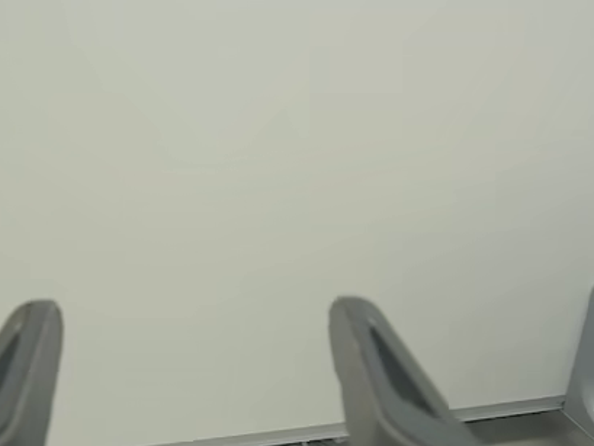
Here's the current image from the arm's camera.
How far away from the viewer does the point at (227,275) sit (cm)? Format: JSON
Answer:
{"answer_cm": 72.0}
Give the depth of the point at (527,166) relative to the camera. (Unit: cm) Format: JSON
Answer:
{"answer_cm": 77.5}
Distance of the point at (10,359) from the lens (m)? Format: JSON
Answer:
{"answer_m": 0.090}
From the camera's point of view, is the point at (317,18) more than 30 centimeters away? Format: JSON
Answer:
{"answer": true}
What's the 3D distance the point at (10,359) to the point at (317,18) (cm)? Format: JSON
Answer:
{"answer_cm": 60.1}
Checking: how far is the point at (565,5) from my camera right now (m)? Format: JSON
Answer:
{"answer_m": 0.721}
